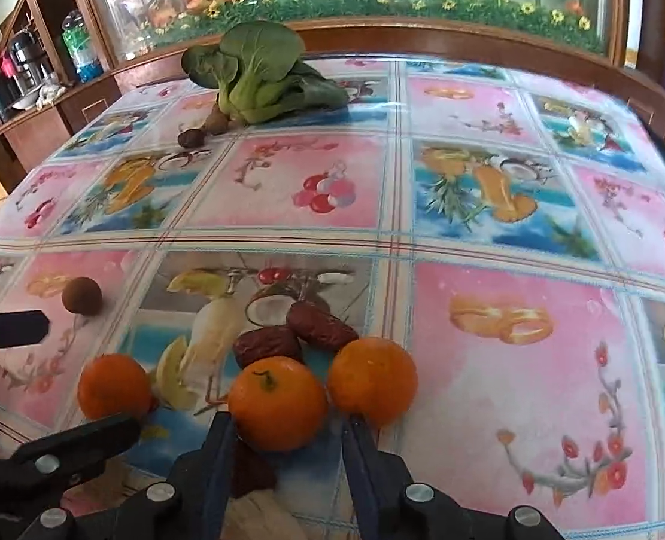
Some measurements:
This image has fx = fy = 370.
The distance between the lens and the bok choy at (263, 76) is 30.2 cm.
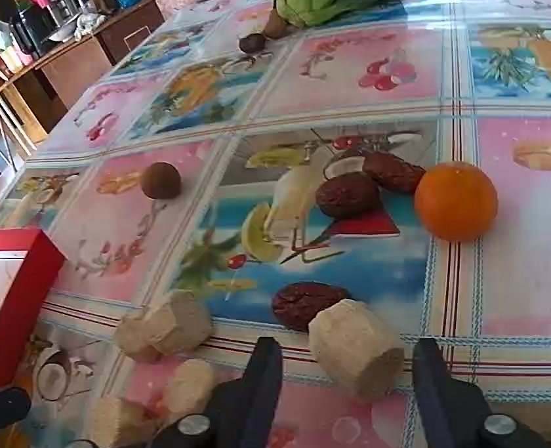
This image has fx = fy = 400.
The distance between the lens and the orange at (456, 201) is 13.8 cm.
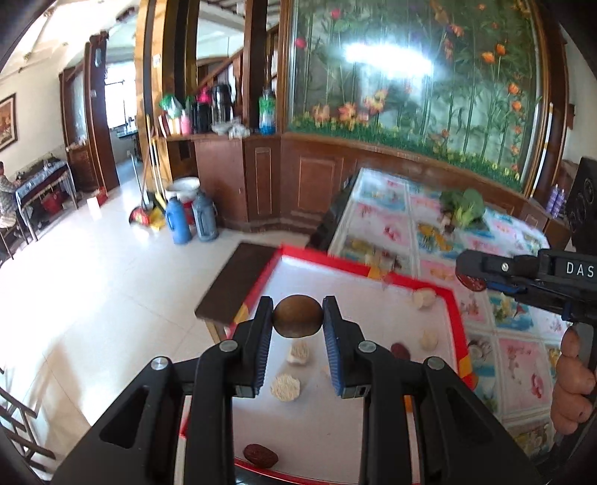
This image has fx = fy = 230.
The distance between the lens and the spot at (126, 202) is 218.3 cm.
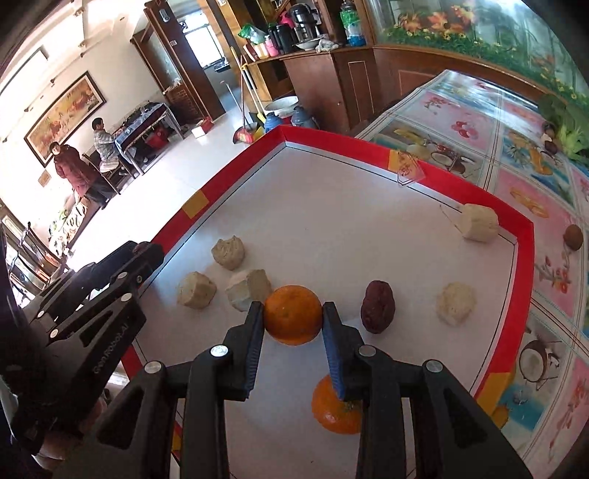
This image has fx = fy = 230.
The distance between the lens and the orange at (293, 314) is 10.8 cm.
